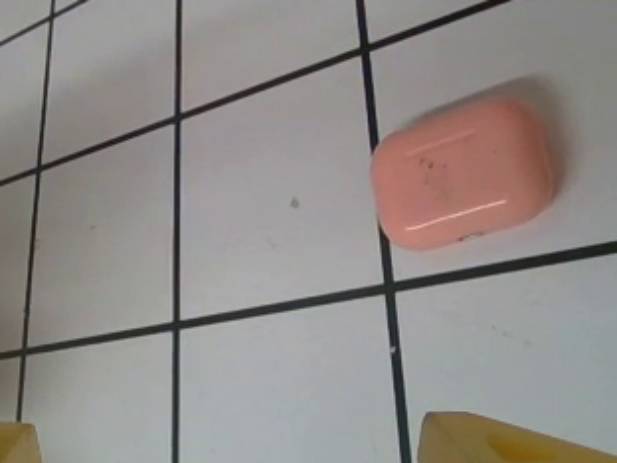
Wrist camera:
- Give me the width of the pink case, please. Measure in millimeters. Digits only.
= 58
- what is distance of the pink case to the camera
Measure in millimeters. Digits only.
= 255
